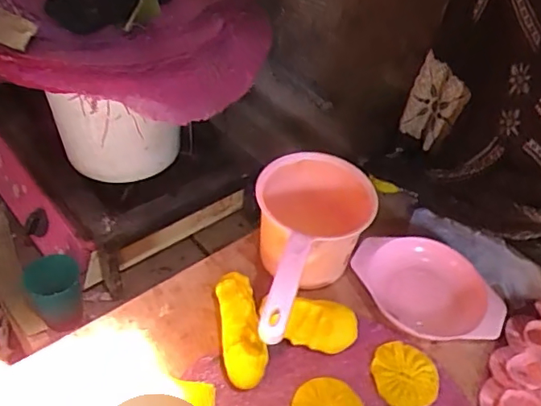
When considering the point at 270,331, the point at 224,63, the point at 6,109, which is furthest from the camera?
the point at 6,109

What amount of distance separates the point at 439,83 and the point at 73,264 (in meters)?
0.607

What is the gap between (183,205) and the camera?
85.7 cm

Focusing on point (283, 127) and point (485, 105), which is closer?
point (485, 105)

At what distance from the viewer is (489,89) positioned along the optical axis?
741 mm

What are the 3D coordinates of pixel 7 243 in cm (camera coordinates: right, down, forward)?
(-47.6, 7.4, 97.4)

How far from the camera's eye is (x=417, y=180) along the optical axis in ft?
2.779

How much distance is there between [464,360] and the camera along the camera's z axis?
64.0cm

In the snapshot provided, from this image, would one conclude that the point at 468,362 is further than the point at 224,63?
No

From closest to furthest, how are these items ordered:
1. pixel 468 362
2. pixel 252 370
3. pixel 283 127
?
pixel 252 370 → pixel 468 362 → pixel 283 127

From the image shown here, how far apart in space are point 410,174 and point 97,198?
497 millimetres

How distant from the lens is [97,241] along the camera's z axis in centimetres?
81.1

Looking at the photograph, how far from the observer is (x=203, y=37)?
27.47 inches

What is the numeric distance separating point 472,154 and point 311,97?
17.98 inches

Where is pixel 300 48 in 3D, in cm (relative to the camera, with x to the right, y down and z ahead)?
(6.4, -32.5, 113.3)

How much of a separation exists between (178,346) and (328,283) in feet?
0.651

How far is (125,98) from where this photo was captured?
61.4 centimetres

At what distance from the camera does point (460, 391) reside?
2.000 feet

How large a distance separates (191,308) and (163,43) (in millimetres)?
335

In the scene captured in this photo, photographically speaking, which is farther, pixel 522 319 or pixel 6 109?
pixel 6 109

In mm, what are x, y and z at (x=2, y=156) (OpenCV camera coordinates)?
(-506, -88, 1017)

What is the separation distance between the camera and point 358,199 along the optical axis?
0.651 meters

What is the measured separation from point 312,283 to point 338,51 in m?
0.606
